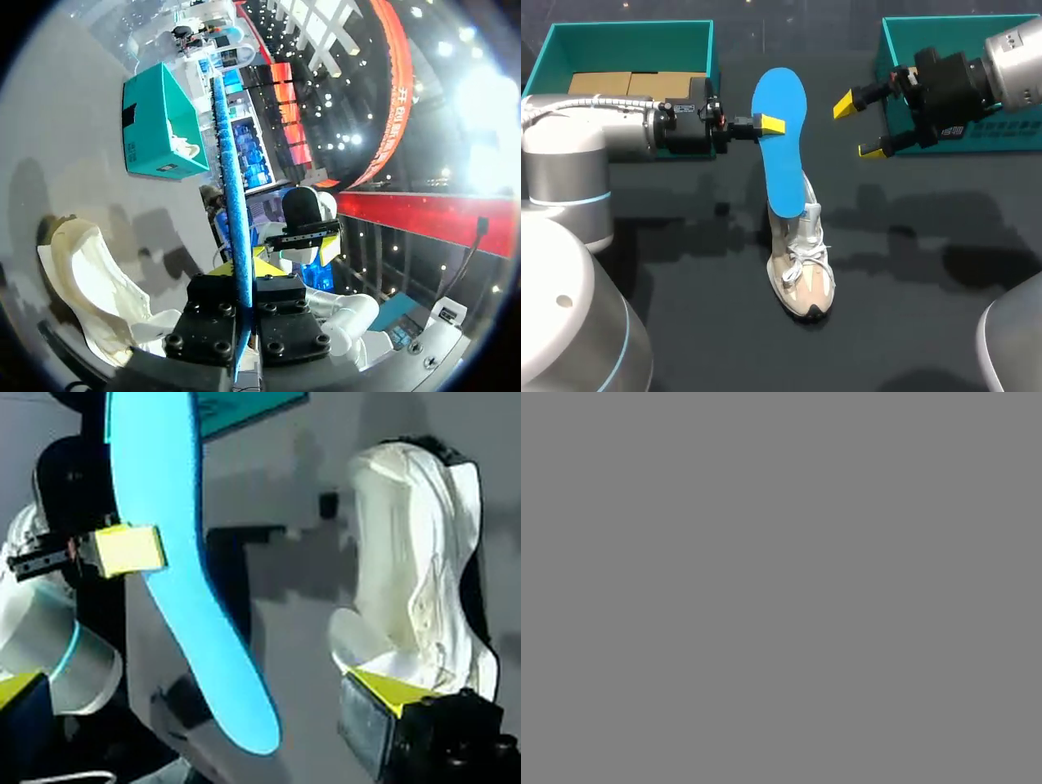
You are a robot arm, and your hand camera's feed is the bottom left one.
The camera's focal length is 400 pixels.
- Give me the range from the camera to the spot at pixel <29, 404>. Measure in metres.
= 2.11
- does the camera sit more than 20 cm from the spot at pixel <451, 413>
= Yes
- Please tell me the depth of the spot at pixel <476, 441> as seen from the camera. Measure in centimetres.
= 31
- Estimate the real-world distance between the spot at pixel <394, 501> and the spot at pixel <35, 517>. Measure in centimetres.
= 31
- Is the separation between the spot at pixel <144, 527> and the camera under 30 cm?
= Yes
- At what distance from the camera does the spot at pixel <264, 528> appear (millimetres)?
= 553
